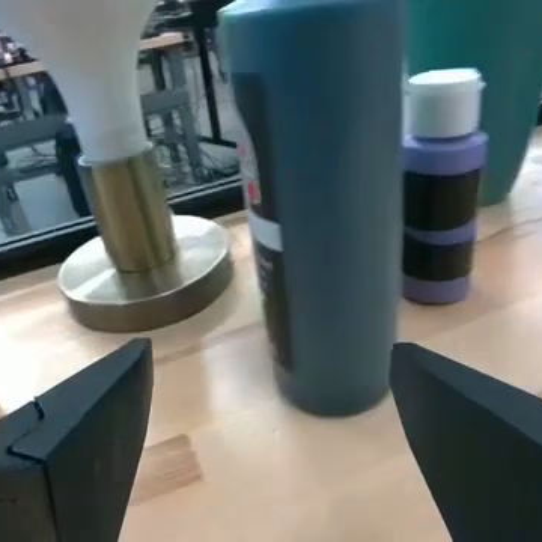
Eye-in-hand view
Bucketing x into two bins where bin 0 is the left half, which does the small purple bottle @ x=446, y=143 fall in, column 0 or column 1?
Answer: column 1
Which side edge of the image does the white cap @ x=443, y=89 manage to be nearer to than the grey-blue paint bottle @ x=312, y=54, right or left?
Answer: right
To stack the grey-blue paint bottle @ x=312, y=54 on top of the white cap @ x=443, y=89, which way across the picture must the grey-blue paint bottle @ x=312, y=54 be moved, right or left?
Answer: right
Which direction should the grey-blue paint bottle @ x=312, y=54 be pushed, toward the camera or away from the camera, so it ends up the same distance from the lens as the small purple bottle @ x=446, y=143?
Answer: away from the camera
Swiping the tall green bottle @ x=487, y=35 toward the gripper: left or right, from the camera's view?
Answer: left
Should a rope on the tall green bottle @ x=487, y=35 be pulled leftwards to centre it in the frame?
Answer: yes
